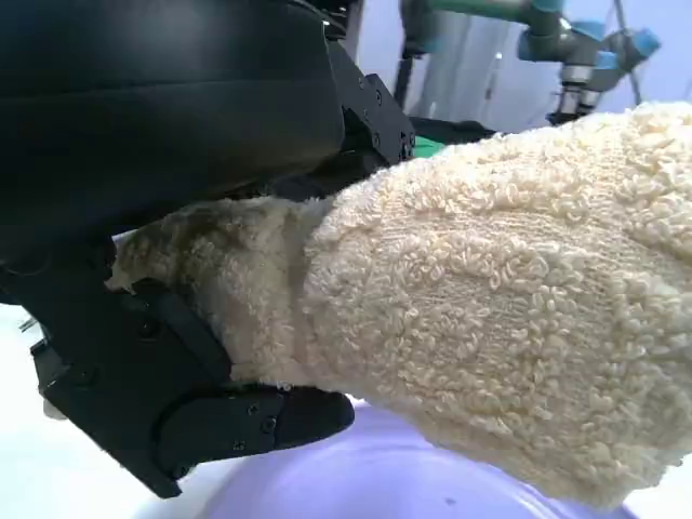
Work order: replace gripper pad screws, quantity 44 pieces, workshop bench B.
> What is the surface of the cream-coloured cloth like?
Fluffy, with looped terry pile
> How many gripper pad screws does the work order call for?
44 pieces
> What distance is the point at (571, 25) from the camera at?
98.2cm
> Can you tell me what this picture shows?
A black robotic gripper is holding a cream terry cloth above a round purple object on a white surface, with blurry equipment in the background.
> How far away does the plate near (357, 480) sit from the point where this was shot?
21.0cm
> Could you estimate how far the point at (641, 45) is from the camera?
108.6cm
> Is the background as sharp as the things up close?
No, the background is blurry
